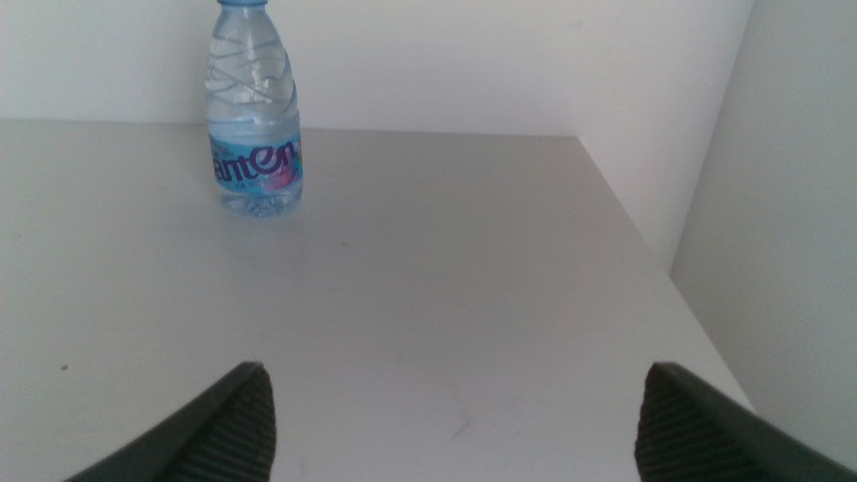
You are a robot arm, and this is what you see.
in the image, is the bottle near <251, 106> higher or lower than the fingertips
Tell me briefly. In the image, the bottle near <251, 106> appears higher than the fingertips.
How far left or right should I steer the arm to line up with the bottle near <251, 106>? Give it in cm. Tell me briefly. I'd say 13.3 centimeters to the left.
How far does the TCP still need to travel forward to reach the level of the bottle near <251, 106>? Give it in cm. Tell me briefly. 33.7 centimeters from the fingertips.
